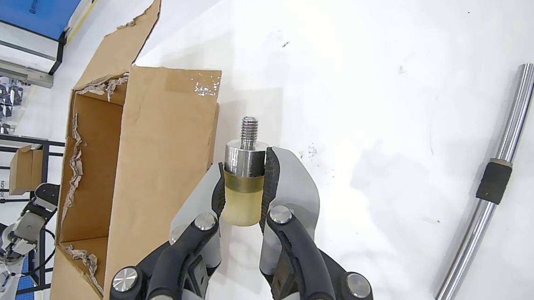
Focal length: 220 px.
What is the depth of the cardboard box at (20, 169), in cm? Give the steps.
True size ≈ 15.8 cm
Edge pixels: (9, 169), (41, 171)
Size in the image = √((41 - 9)² + (171 - 169)²) = 32 px
Distance from the camera = focal length × true size / size in the image = 220 × 15.8 / 32 = 108.6 cm
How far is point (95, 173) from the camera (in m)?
0.441
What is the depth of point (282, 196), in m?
0.090
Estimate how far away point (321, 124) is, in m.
0.287
